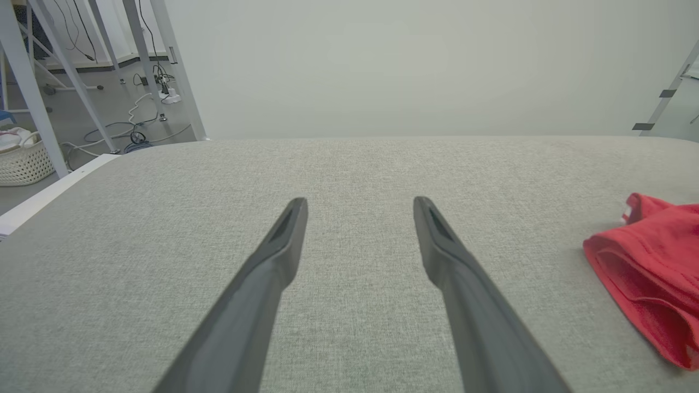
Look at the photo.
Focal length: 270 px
the surface at 142,95 or the surface at 451,265 nearer to camera -> The surface at 142,95 and the surface at 451,265 differ in depth, and the closer of them is the surface at 451,265.
What's the distance between the surface at 142,95 and the surface at 55,79? -> The 3D distance between the surface at 142,95 and the surface at 55,79 comes to 0.87 metres.
How far is the surface at 451,265 away from the surface at 100,314? -> Taking depth into account, the surface at 451,265 and the surface at 100,314 are 0.24 metres apart.
Report the depth value at the surface at 173,93. -> From where the picture was taken, the surface at 173,93 is about 1.67 metres away.
Compute the depth difference, the surface at 55,79 minus the surface at 438,158. -> The difference in camera distance, the surface at 55,79 minus the surface at 438,158, is 1.55 metres.
